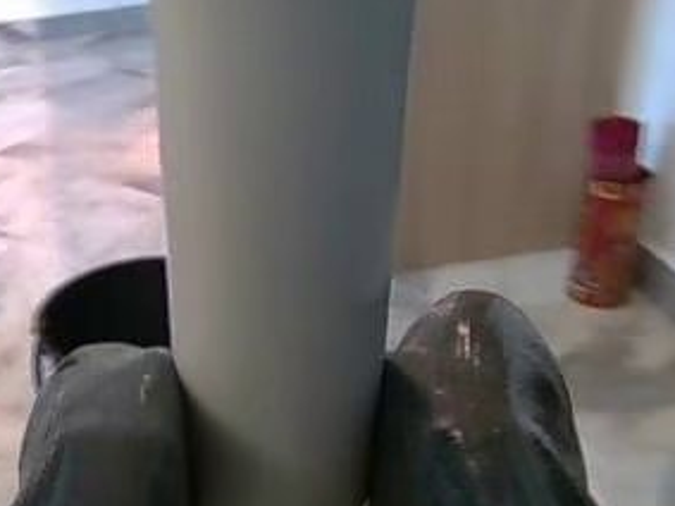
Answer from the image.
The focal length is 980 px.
**Question:** i need the depth for the surface at (349, 356)
Report lengths in cm.
**Answer:** 8.5

**Question:** Estimate depth: the broom handle seen at (282, 194). Report lengths in cm.
**Answer:** 7.7

**Question:** Estimate how far from the lens the surface at (327, 406) is. Report lengths in cm.
**Answer:** 8.6

**Question:** Check: the surface at (296, 371) nearer than 12 cm to camera?
**Answer:** Yes

**Question:** Next, the distance between the broom handle seen at (282, 194) and the surface at (327, 406). Report lengths in cm.
**Answer:** 2.1

**Question:** Give the depth of the surface at (192, 27) relative to the camera. Report lengths in cm.
**Answer:** 7.1

